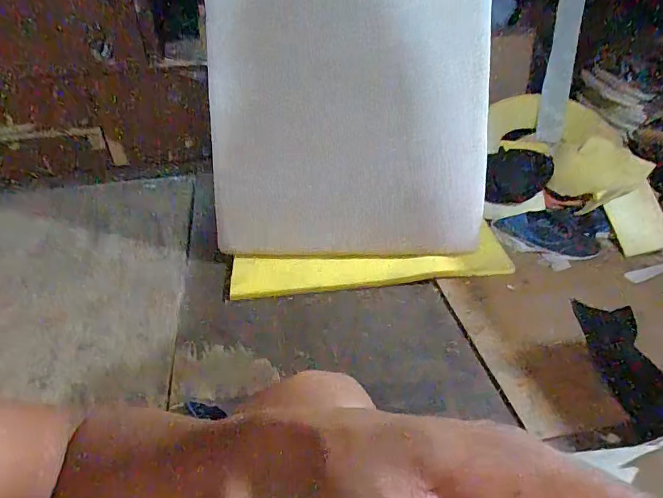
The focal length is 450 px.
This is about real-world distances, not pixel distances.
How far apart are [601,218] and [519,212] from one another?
198 mm

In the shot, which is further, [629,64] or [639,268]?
[629,64]

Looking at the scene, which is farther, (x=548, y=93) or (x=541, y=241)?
(x=548, y=93)

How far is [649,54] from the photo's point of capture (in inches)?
46.83

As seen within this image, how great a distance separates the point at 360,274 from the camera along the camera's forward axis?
111.9 centimetres

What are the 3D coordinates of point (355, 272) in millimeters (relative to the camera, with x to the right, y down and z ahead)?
(68, 58, 1123)

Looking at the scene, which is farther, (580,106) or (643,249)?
(580,106)

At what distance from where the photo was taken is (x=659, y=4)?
1094 mm

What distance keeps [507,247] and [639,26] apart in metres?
0.660

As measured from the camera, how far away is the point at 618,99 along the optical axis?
1273mm

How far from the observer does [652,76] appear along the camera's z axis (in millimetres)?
1221

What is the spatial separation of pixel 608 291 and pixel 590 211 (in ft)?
0.683

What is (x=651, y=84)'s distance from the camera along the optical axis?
4.036 feet

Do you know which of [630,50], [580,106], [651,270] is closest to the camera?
[651,270]

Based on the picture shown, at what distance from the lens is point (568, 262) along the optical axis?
1.159m

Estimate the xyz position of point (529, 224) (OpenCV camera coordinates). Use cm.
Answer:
(54.3, -6.7, 119.2)

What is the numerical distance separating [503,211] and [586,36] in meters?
0.515

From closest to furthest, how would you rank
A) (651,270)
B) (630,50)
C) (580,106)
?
(651,270) < (630,50) < (580,106)

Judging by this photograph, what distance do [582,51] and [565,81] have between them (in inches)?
3.39

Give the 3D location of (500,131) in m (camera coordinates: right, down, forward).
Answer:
(0.551, -0.376, 1.416)

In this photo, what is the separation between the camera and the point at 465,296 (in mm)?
1103

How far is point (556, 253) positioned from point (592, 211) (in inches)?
5.36

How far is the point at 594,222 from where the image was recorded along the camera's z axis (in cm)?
113.6
